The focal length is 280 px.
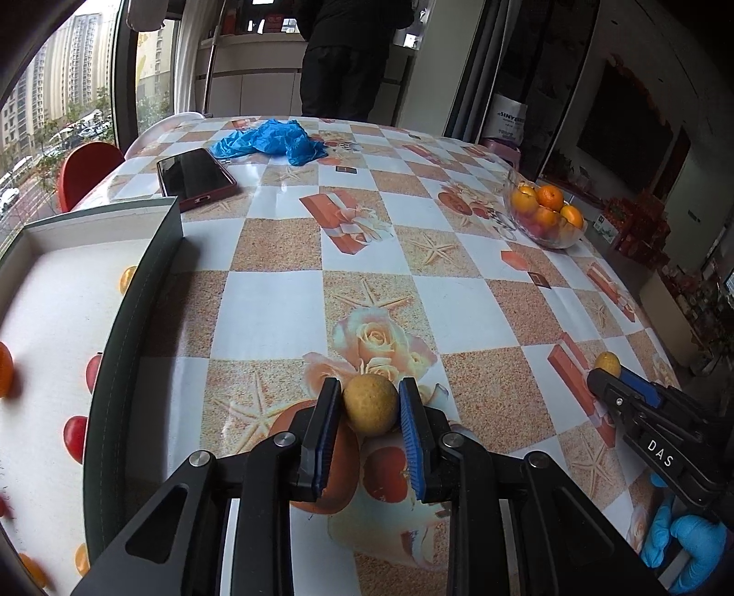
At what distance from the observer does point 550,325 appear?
19.8 centimetres

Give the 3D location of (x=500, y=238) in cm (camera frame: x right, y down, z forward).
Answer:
(13.9, -8.1, 27.4)

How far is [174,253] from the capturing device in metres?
0.17

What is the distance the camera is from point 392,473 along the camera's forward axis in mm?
111

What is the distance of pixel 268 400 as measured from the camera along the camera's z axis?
0.12 meters

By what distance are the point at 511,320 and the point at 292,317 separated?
0.15 m

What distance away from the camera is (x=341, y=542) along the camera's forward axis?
3.41 inches

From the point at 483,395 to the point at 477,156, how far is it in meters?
0.56

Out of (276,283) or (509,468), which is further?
(276,283)

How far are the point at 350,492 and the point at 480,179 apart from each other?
18.47 inches

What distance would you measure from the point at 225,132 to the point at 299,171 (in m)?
0.25

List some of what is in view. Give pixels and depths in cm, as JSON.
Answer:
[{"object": "small tan round fruit", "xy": [370, 404], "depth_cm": 10.2}, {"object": "counter", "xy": [275, 294], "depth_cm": 16.4}, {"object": "dark phone", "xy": [195, 177], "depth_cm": 23.2}]

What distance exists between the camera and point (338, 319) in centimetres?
16.1

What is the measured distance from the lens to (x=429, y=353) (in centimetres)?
15.8

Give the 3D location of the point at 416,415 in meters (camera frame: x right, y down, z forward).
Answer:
(0.016, 0.035, 0.093)

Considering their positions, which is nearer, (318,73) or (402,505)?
(402,505)

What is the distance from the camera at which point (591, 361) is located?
0.600 feet

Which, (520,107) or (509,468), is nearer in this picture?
(509,468)
